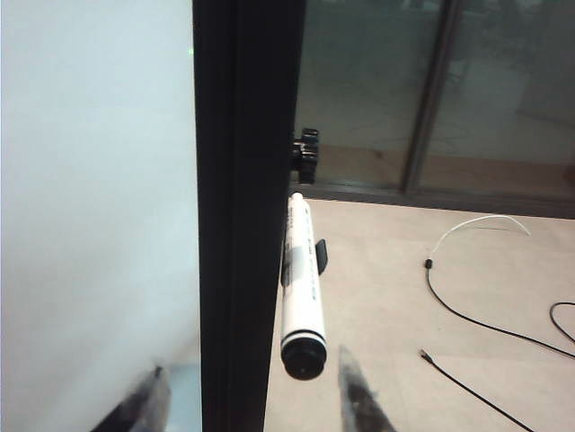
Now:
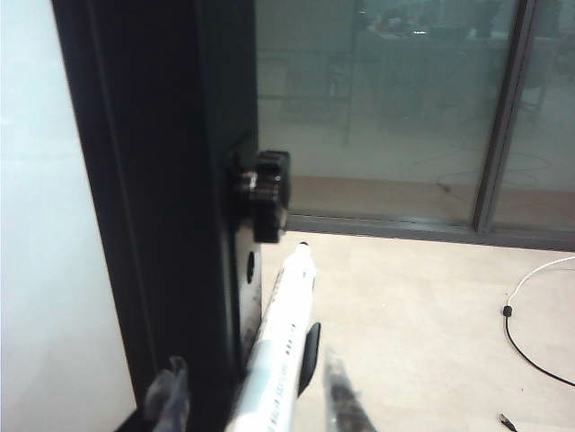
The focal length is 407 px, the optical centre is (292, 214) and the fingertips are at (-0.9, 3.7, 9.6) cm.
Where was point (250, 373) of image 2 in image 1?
[293, 261]
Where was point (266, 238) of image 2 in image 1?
[307, 181]
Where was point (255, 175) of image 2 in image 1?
[303, 144]
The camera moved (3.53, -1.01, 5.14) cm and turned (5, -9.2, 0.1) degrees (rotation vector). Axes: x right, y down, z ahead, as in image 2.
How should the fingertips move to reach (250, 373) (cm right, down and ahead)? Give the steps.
Same point in image 1: (293, 261)
Lens distortion: small
With the camera's turn undone = (293, 261) rotated by (-5, 9.2, -0.1) degrees = (360, 298)
Parallax in x = 360 - 250 = 110 px
Pixels from centre = 360 - 292 = 68 px
Depth = (focal length * move right - pixels from centre * move ahead) / parallax = (407 * 3.53 - 68 * 5.14) / 110 = (1436.71 - 349.52) / 110 = 1087.19 / 110 = 9.9 cm
Right of the camera = (x - centre x) * depth / focal length = (250 - 292) * 9.9 / 407 = -1.0 cm
Down from the camera = (y - centre y) * depth / focal length = (373 - 214) * 9.9 / 407 = 3.9 cm
From the fingertips = (right, down, depth) - fingertips = (-1.0, 3.9, 9.9) - (-0.9, 3.7, 9.6) = (-0.1, 0.2, 0.3) cm
If I closed now, would that point be between the fingertips? yes
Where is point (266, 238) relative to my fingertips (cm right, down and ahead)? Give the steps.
Same point in image 1: (307, 181)
Lens distortion: small
With the camera's turn undone = (307, 181) rotated by (-5, 9.2, -0.1) degrees = (373, 216)
Parallax in x = 373 - 266 = 107 px
Pixels from centre = 373 - 292 = 81 px
Depth = (focal length * move right - pixels from centre * move ahead) / parallax = (407 * 3.53 - 81 * 5.14) / 107 = (1436.71 - 416.34) / 107 = 1020.37 / 107 = 9.5 cm
Right of the camera = (x - centre x) * depth / focal length = (266 - 292) * 9.5 / 407 = -0.6 cm
Down from the camera = (y - centre y) * depth / focal length = (238 - 214) * 9.5 / 407 = 0.6 cm
From the fingertips = (right, down, depth) - fingertips = (-0.6, 0.6, 9.5) - (-0.9, 3.7, 9.6) = (0.3, -3.1, -0.1) cm
If I closed now, would that point be between the fingertips? no
